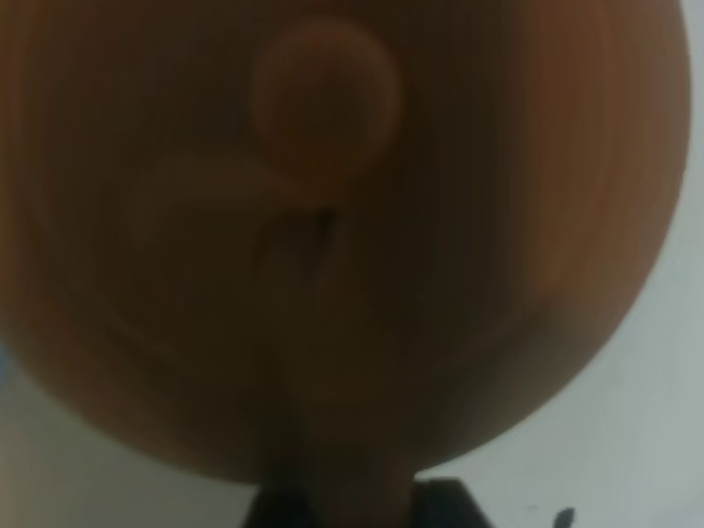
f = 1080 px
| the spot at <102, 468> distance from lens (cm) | 21.1 |
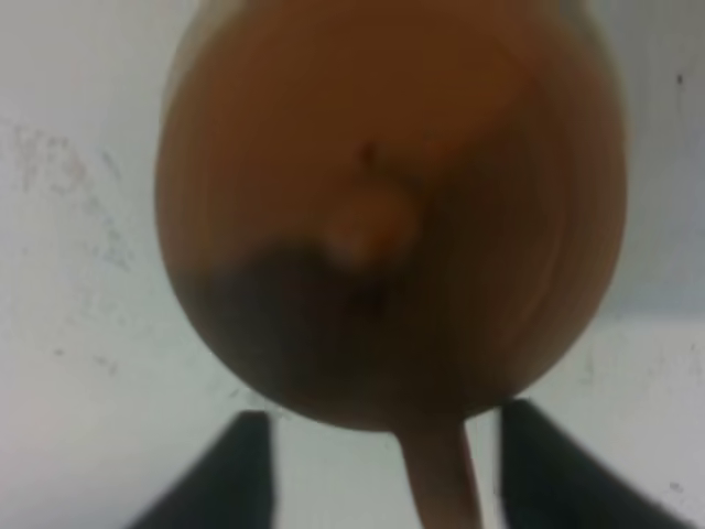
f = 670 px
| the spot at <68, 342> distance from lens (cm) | 18.7 |
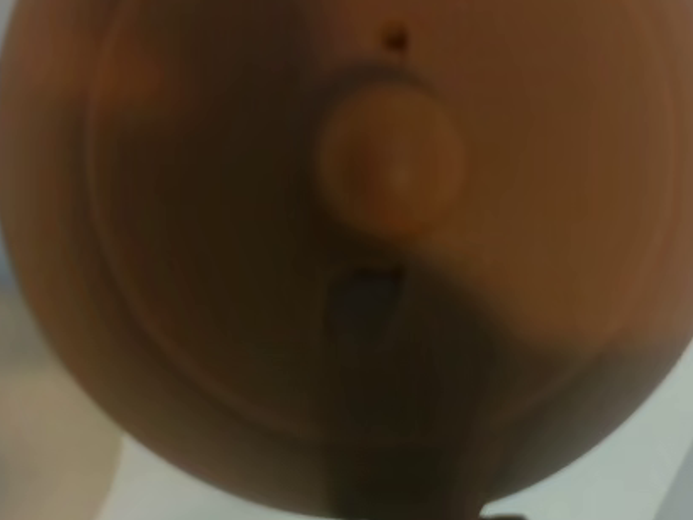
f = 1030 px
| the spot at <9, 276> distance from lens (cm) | 19.7 |
